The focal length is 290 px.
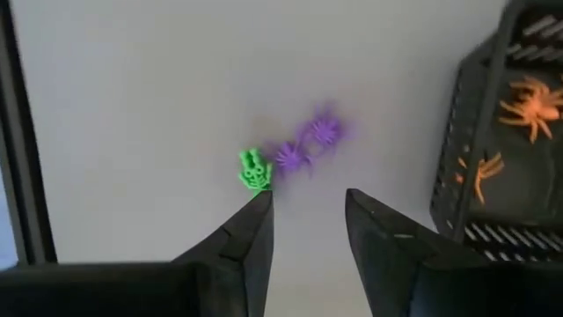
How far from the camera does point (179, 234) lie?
181 millimetres

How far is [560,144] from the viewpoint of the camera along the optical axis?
0.148 meters

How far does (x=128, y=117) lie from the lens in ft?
0.565

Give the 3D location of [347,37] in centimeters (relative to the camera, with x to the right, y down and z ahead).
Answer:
(3.6, -6.4, 15.4)

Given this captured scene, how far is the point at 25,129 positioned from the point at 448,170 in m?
0.248

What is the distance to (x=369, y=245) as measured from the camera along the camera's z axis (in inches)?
3.25

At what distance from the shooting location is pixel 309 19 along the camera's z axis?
154 millimetres

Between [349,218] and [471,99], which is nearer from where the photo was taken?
[349,218]

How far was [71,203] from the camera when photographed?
18.4cm

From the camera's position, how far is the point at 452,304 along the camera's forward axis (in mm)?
50

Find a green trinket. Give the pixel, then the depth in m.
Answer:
(254, 172), 0.159 m

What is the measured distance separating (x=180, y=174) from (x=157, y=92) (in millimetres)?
50

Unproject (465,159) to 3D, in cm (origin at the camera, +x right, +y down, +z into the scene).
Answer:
(7.9, 0.1, 12.1)

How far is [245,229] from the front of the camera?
0.072 m

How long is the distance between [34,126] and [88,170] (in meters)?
0.042

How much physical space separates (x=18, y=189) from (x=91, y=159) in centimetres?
5.4

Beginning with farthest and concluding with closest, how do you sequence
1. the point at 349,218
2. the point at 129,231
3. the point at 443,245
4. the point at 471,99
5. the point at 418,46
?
the point at 129,231
the point at 418,46
the point at 471,99
the point at 349,218
the point at 443,245

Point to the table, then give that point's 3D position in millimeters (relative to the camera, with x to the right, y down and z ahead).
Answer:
[308, 198], at (16, 25, 169)

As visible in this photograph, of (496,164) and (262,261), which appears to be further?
(496,164)
